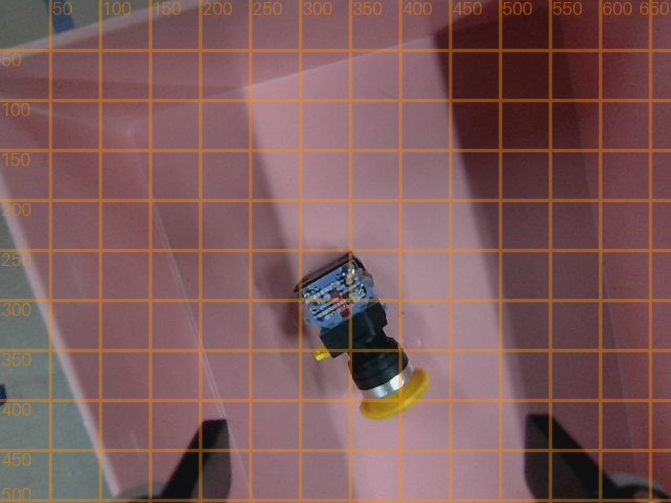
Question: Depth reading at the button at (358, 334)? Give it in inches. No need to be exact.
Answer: About 9 inches.

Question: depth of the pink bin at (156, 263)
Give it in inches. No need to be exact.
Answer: About 9 inches.

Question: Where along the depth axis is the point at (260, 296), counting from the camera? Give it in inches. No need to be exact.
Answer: About 10 inches.

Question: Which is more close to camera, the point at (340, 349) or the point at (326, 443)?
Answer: The point at (340, 349).

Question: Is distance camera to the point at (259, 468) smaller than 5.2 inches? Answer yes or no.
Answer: No.

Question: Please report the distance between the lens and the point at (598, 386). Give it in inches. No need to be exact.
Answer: About 11 inches.

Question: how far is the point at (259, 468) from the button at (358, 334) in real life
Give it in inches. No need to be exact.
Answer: About 4 inches.

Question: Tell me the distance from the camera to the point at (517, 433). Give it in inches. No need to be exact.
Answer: About 11 inches.

